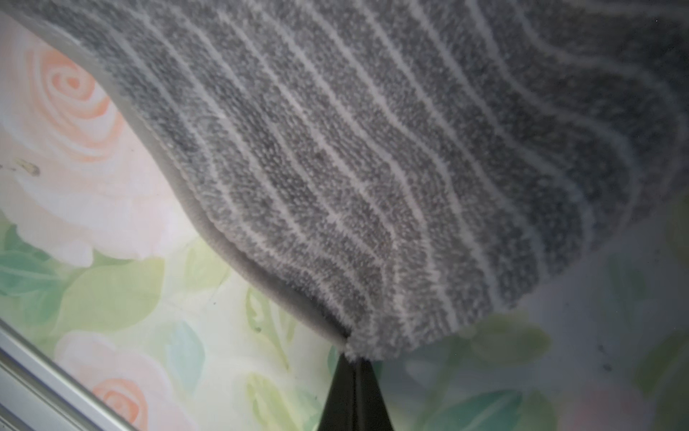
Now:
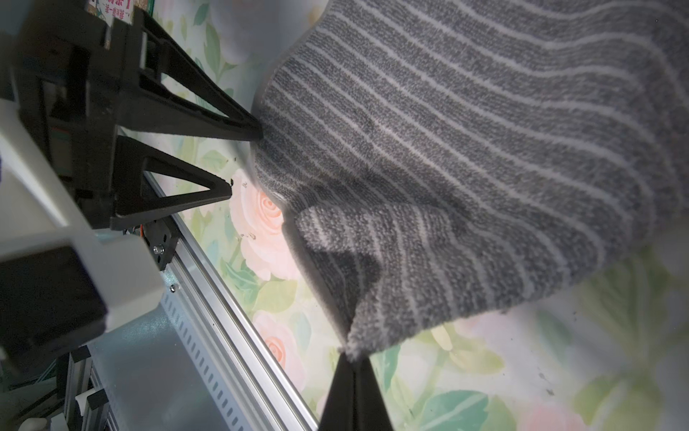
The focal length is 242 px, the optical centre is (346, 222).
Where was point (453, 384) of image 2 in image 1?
[472, 388]
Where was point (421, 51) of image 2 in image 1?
out of view
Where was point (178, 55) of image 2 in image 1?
moved
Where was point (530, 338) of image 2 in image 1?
[594, 298]
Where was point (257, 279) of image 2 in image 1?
[58, 267]
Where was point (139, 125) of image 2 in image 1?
moved
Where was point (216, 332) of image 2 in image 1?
out of view
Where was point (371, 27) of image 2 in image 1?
out of view
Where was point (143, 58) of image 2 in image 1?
moved
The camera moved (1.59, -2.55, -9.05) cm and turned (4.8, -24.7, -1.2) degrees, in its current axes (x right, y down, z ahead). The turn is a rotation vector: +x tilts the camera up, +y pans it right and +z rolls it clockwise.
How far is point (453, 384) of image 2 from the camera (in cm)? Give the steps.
Match in image 1: (472, 388)
Lens distortion: small, but non-square pixels can throw off triangulation
Depth ≈ 15.2 cm
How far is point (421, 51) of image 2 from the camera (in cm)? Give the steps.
Match in image 1: out of view, so can't triangulate
Depth ≈ 13.4 cm
